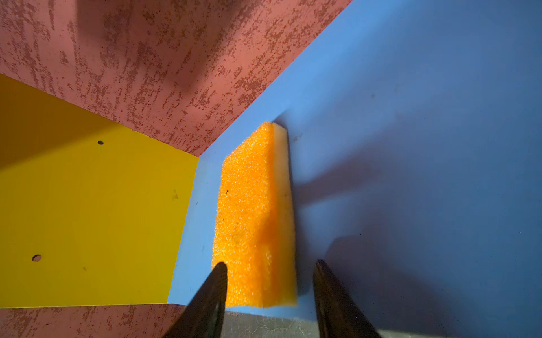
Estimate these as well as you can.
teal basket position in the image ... can't see any teal basket
sideways move to the orange sponge located at column 252, row 210 ... left by 0.008m
